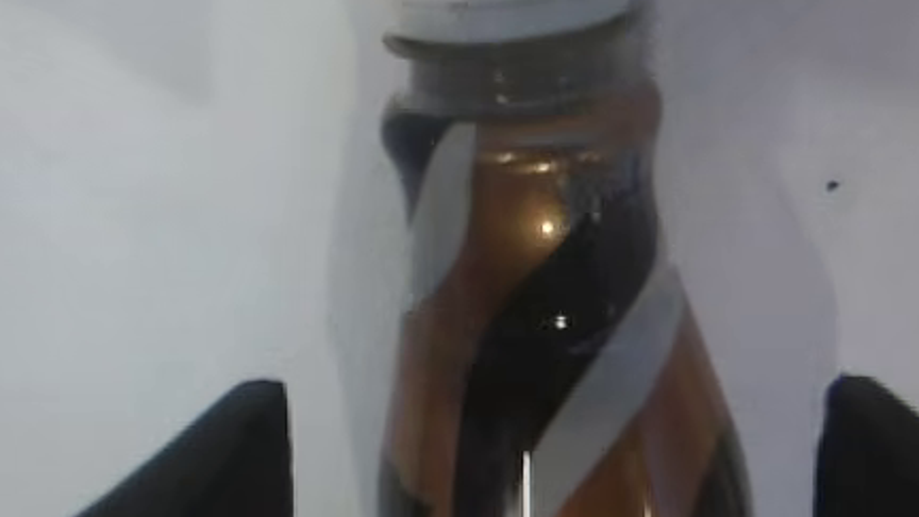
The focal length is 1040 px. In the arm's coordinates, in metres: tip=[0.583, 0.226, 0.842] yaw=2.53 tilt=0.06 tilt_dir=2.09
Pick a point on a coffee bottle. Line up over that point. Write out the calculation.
Coffee bottle: at (545, 405)
Spot straight below the gripper: (551, 402)
Error right in the image ≈ -0.001 m
Error up in the image ≈ -0.001 m
Image right, in the arm's axes = (cos(yaw), sin(yaw)) = (cos(2.53), sin(2.53)) = (-0.819, 0.574)
Image up, in the arm's axes = (-sin(yaw), cos(yaw)) = (-0.574, -0.819)
Move = error right · image right + error up · image up = -0.001 · (-0.819, 0.574) + (-0.001) · (-0.574, -0.819) = (0.001, 0.000) m
Target = tip + move = (0.583, 0.226) + (0.001, 0.000) = (0.584, 0.226) m
Length of the move = √(0.001² + 0.000²) = 0.001 m
Already lined up (within 0.02 m)? 0.001 < 0.02, so yes
